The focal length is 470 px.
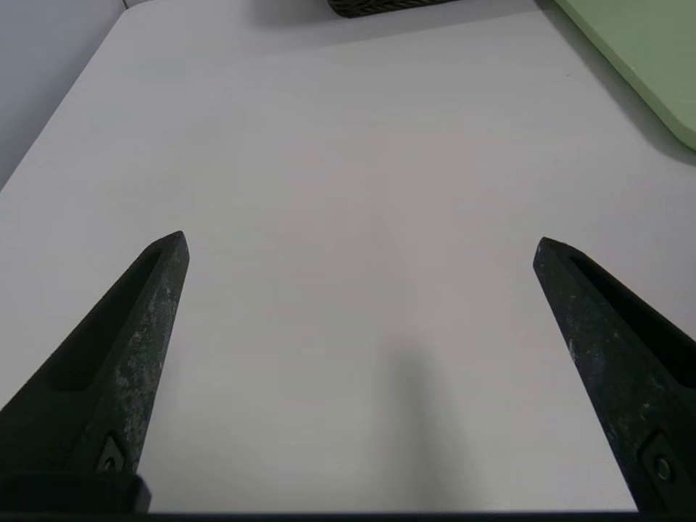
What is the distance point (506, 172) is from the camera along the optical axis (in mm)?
258

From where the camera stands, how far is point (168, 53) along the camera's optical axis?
436 mm

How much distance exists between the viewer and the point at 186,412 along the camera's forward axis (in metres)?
0.19

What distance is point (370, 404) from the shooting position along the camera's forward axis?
0.18 meters

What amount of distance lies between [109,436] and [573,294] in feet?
0.32

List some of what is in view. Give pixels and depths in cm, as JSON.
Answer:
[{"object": "green tray", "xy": [694, 65], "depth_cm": 29.7}]

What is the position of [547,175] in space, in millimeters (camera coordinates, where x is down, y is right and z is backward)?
(-45, 105, -253)

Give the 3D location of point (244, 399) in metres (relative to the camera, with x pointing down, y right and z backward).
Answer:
(0.057, -0.042, -0.188)

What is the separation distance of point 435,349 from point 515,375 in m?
0.03

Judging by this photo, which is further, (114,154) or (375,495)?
(114,154)

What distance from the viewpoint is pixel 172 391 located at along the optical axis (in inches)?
7.67

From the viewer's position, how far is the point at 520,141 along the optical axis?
0.28 m

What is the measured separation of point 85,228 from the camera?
0.907ft

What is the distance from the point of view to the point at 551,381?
177mm

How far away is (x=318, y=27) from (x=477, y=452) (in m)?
0.39

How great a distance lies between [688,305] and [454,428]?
0.11 m

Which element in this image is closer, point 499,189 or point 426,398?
point 426,398

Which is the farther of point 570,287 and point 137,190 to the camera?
point 137,190
